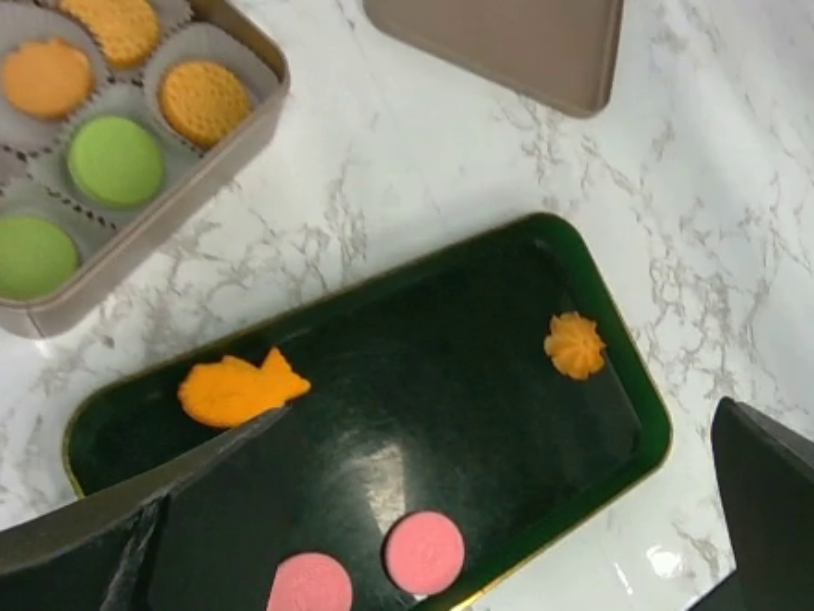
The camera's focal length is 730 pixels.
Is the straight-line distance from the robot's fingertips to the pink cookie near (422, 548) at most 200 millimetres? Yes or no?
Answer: no
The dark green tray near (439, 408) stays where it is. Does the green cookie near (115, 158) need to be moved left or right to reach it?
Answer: right
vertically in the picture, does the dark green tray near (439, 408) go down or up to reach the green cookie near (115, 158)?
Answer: up
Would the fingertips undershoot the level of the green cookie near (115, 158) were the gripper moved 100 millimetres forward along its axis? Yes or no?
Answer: yes
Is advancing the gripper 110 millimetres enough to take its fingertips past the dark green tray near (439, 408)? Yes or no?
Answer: no
